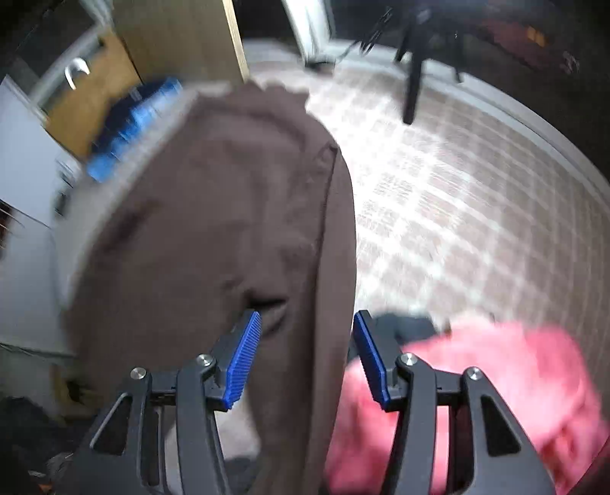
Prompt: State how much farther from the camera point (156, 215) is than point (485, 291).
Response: 3.2 inches.

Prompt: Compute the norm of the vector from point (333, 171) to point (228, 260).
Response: 5.8 inches.

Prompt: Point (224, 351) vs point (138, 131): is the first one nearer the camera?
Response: Yes.

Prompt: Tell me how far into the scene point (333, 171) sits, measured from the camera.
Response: 9.6 inches.

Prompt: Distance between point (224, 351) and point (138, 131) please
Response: 22.8 inches.

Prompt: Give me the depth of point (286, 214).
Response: 9.5 inches.

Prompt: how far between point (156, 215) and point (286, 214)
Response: 7.1 inches.

